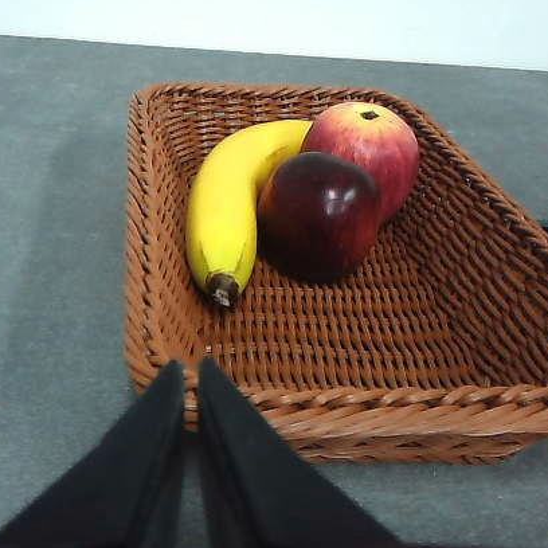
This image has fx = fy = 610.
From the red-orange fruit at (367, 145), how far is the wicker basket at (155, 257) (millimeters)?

156 mm

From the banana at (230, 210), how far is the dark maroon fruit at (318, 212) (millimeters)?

44 mm

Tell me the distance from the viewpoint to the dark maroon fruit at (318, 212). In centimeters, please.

30.0 cm

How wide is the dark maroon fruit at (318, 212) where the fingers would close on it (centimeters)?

6.0 cm

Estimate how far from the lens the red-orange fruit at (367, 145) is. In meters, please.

0.337 m

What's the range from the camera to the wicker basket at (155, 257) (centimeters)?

24.3 cm

